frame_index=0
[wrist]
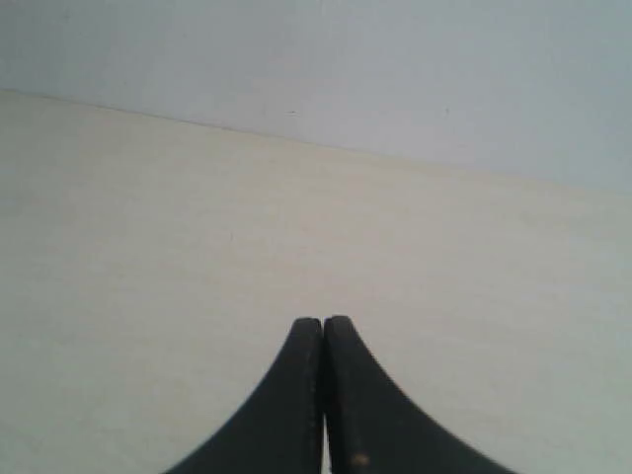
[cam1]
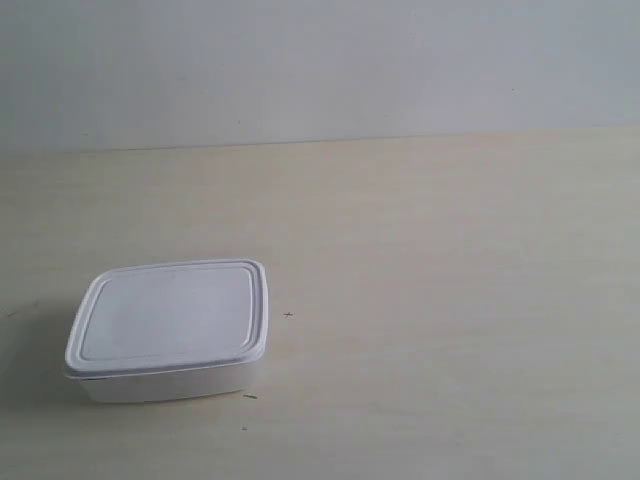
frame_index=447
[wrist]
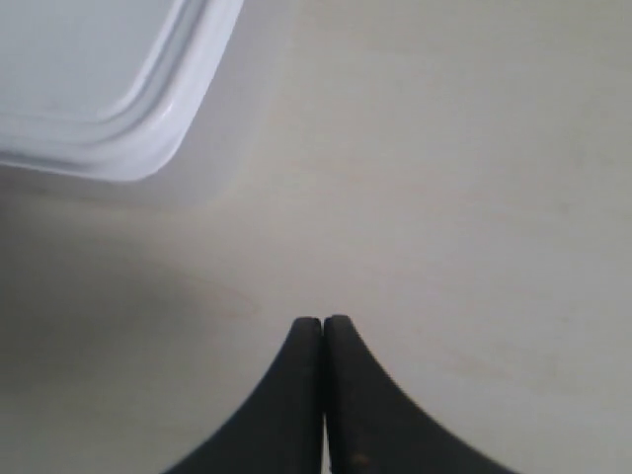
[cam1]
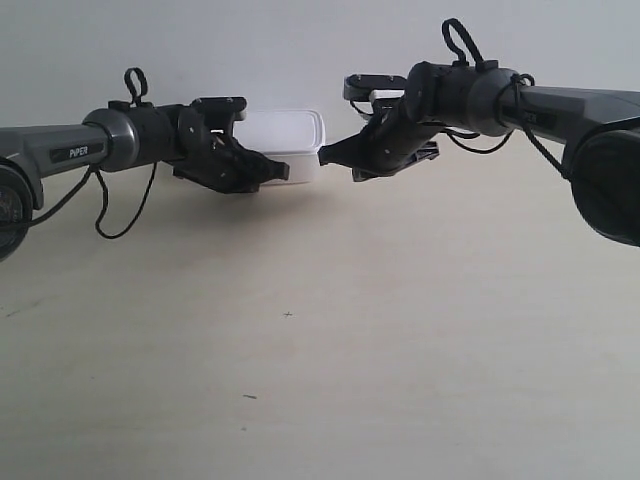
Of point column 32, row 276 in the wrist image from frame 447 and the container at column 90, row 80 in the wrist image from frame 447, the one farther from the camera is point column 32, row 276 in the wrist image from frame 447.
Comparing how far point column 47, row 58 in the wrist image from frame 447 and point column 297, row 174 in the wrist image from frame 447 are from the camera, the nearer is point column 47, row 58 in the wrist image from frame 447.
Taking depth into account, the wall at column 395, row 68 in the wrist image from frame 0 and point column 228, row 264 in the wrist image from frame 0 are 35.5 cm apart.
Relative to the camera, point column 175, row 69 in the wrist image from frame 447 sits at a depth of 13.3 cm.
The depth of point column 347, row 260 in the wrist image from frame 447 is 17.2 cm.
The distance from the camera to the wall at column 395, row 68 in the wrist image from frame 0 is 63.6 cm.
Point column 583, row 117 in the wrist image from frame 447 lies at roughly 17.1 cm from the camera.
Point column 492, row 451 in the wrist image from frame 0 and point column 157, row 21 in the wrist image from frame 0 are 61.9 cm apart.
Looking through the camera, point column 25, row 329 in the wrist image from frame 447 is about 18.6 cm away.
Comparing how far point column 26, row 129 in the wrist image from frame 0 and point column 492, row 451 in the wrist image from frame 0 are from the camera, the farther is point column 26, row 129 in the wrist image from frame 0.
